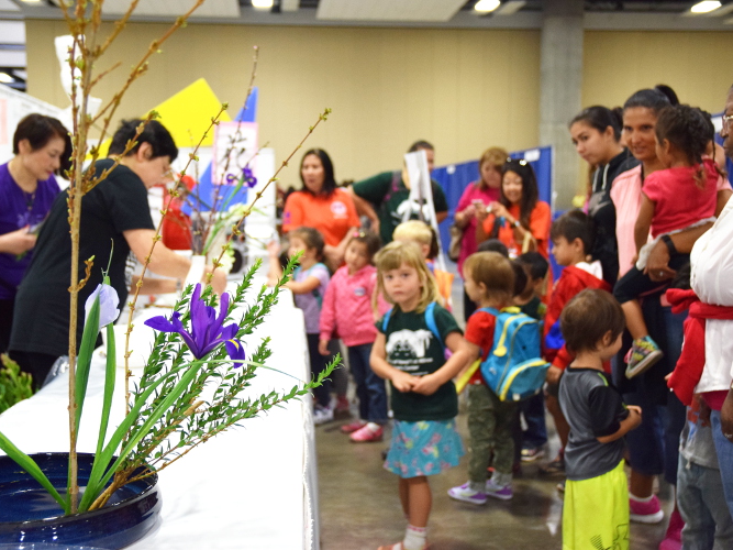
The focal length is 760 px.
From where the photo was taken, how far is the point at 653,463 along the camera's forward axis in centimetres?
248

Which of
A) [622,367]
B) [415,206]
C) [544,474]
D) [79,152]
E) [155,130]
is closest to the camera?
[79,152]

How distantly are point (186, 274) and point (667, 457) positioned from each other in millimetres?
1475

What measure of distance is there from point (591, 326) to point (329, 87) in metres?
9.53

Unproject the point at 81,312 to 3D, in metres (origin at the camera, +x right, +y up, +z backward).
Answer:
(-0.73, -0.10, -1.95)

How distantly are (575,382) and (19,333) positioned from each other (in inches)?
57.9

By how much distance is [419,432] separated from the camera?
7.57 feet

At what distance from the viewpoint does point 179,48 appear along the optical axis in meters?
10.6

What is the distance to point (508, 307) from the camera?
270cm

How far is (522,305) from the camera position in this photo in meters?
3.11

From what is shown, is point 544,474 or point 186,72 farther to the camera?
point 186,72

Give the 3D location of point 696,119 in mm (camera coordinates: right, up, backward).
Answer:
(877, 414, -2049)

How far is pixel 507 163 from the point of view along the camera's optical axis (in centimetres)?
380

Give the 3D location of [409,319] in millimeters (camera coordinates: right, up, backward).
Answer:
(134, -139, -2394)

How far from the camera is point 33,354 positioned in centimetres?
197

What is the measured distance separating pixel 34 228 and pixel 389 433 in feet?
6.29

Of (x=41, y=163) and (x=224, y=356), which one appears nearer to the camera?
(x=224, y=356)

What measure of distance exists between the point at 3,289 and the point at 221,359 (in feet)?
7.12

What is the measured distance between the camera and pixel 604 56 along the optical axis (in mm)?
11313

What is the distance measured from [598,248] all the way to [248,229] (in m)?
1.49

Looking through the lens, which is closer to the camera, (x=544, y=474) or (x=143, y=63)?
(x=143, y=63)

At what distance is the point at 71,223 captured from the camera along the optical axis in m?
0.64

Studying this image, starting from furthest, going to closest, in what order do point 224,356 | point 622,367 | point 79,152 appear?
point 622,367 → point 224,356 → point 79,152
